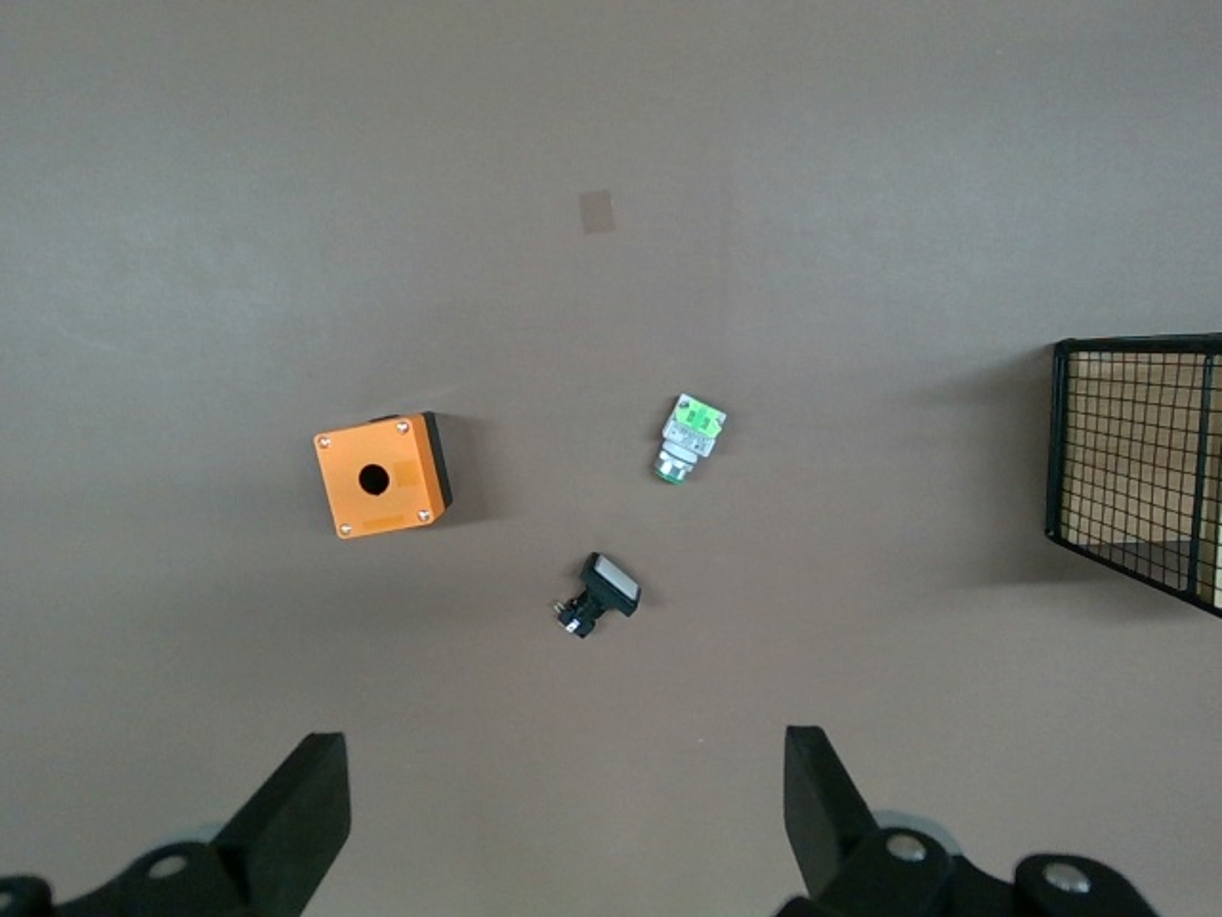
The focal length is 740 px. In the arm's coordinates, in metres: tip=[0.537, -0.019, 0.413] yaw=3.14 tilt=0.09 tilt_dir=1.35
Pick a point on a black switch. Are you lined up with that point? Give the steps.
Black switch: at (600, 595)
Spot straight below the gripper: (614, 452)
Gap right in the image ≈ -0.013 m
Gap up in the image ≈ -0.107 m
Image right, in the arm's axes = (cos(yaw), sin(yaw)) = (cos(3.14), sin(3.14)) = (-1.000, 0.002)
Image up, in the arm's axes = (-sin(yaw), cos(yaw)) = (-0.002, -1.000)
Move = gap right × image right + gap up × image up = -0.013 × (-1.000, 0.002) + (-0.107) × (-0.002, -1.000) = (0.013, 0.107) m
Goal = tip + move = (0.537, -0.019) + (0.013, 0.107) = (0.550, 0.088) m
Distance to move = √(0.013² + 0.107²) = 0.108 m
Lined up (within 0.02 m)? 0.108 ≥ 0.02, so no
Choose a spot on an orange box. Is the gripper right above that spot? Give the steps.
Orange box: at (384, 476)
Spot straight below the gripper: (614, 452)
Gap right in the image ≈ -0.164 m
Gap up in the image ≈ -0.005 m
Image right, in the arm's axes = (cos(yaw), sin(yaw)) = (cos(3.14), sin(3.14)) = (-1.000, 0.002)
Image up, in the arm's axes = (-sin(yaw), cos(yaw)) = (-0.002, -1.000)
Move = gap right × image right + gap up × image up = -0.164 × (-1.000, 0.002) + (-0.005) × (-0.002, -1.000) = (0.164, 0.005) m
Goal = tip + move = (0.537, -0.019) + (0.164, 0.005) = (0.701, -0.014) m
Distance to move = √(0.164² + 0.005²) = 0.164 m
Lined up (within 0.02 m)? 0.164 ≥ 0.02, so no
